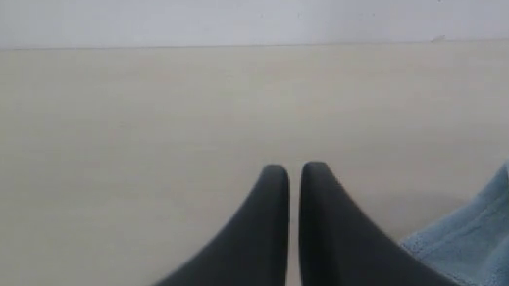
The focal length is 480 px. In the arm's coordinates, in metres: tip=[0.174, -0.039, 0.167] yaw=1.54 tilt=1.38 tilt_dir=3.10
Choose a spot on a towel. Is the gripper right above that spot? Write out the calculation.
Towel: pixel (490, 241)
Spot straight below the gripper: below the picture
Error right in the picture ~ 0.165 m
Error up in the picture ~ 0.178 m
Picture right, in the arm's axes = (cos(yaw), sin(yaw)) = (cos(1.54), sin(1.54)) = (0.031, 1.000)
Picture up, in the arm's axes = (-sin(yaw), cos(yaw)) = (-1.000, 0.031)
Move = error right * picture right + error up * picture up = 0.165 * (0.031, 1.000) + 0.178 * (-1.000, 0.031) = (-0.173, 0.171) m
New position = tip + move = (0.174, -0.039) + (-0.173, 0.171) = (0.001, 0.132) m
Length of the move = sqrt((-0.173)**2 + 0.171**2) = 0.243 m
Lined up (within 0.02 m)? 0.243 >= 0.02, so no
